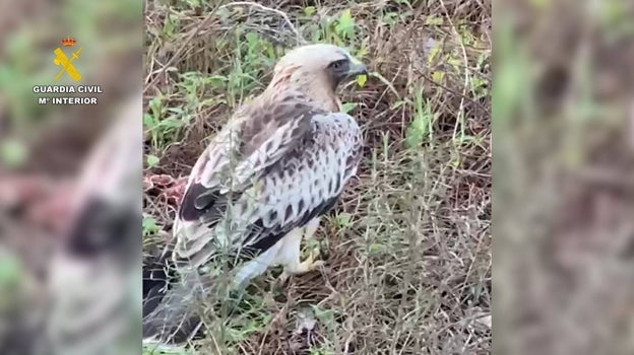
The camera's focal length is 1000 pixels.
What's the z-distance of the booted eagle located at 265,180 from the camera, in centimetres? roughly 119.3 cm
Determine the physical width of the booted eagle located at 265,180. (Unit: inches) roughly 6.3 in
